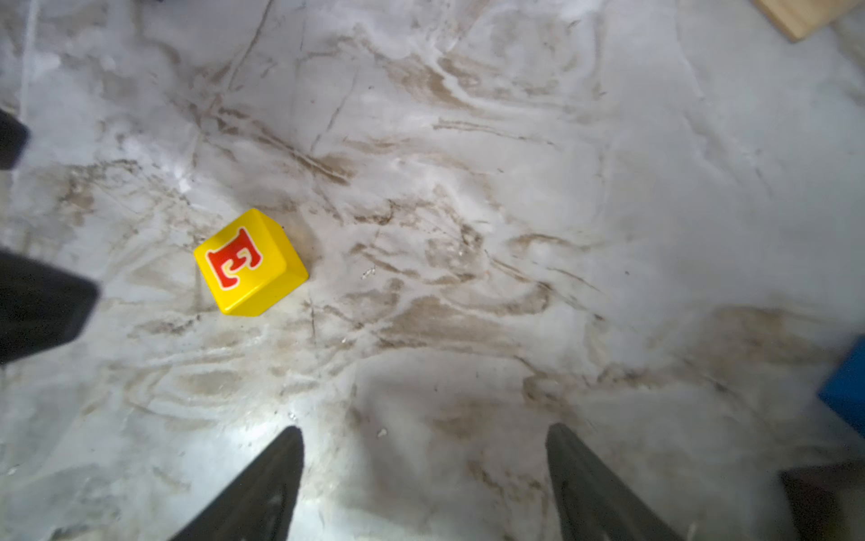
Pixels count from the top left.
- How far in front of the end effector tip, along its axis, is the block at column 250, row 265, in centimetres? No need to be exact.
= 4
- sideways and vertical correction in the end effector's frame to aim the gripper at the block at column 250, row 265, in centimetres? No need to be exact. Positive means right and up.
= [-7, 4]
